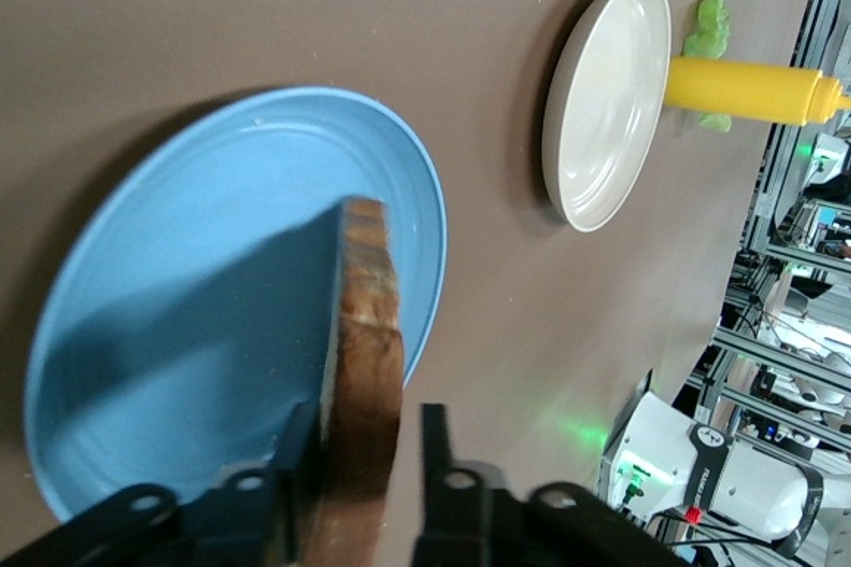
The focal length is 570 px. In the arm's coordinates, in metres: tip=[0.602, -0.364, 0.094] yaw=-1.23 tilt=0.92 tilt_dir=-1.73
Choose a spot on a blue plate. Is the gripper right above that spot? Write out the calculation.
Blue plate: at (181, 342)
Spot straight below the gripper: (199, 314)
Offset right in the picture ≈ -0.009 m
Offset up in the picture ≈ -0.008 m
Picture right, in the arm's axes = (cos(yaw), sin(yaw)) = (cos(-1.23), sin(-1.23)) = (0.334, -0.942)
Picture up, in the arm's axes = (-sin(yaw), cos(yaw)) = (0.942, 0.334)
Move = offset right × picture right + offset up × picture up = -0.009 × (0.334, -0.942) + (-0.008) × (0.942, 0.334) = (-0.011, 0.006) m
New position = tip + move = (0.602, -0.364) + (-0.011, 0.006) = (0.591, -0.358) m
Distance to move = √((-0.011)² + 0.006²) = 0.013 m
Lined up (within 0.02 m)? 0.013 < 0.02, so yes
